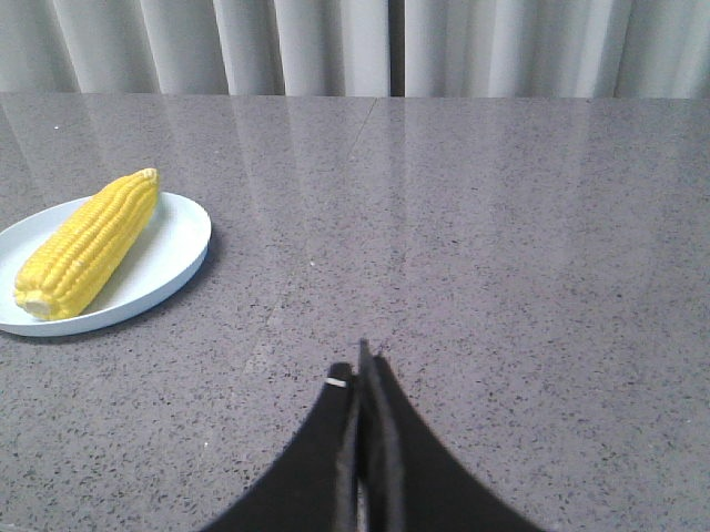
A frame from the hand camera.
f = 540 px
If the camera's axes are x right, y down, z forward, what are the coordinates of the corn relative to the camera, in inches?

(-7.6, 0.7, 14.3)

